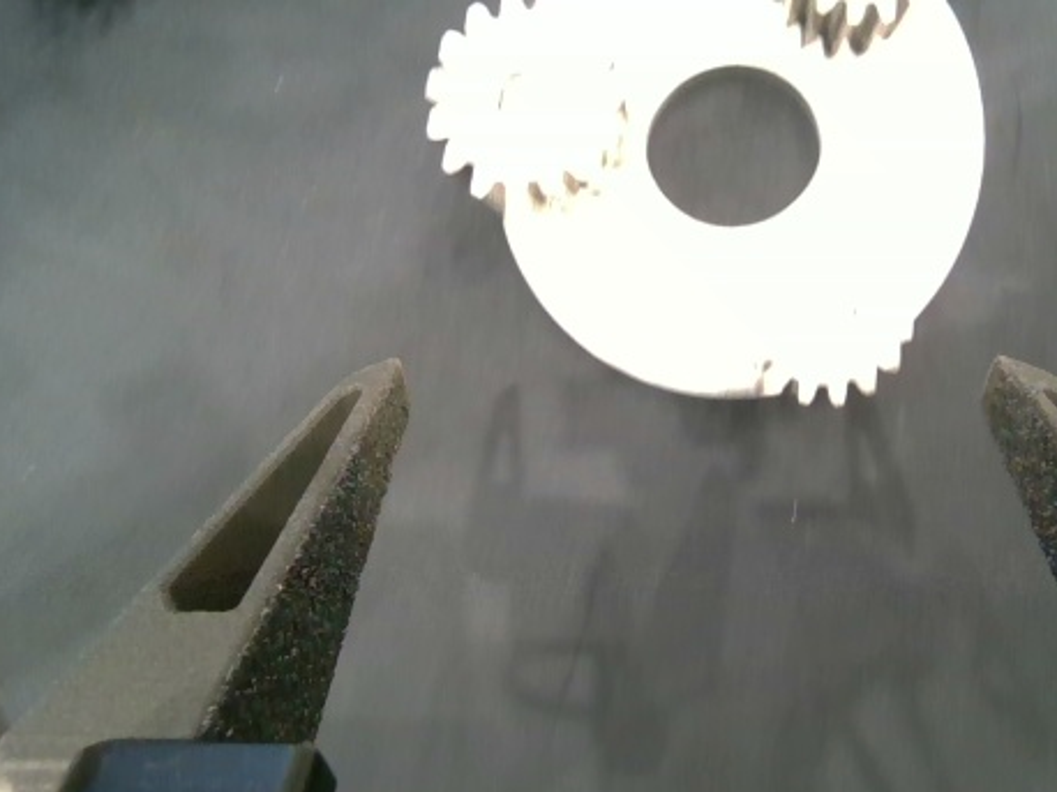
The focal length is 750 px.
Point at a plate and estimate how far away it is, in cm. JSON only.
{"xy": [848, 255], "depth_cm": 20.1}
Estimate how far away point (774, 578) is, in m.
0.224
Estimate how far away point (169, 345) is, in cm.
23.9
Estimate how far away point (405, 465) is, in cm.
23.3
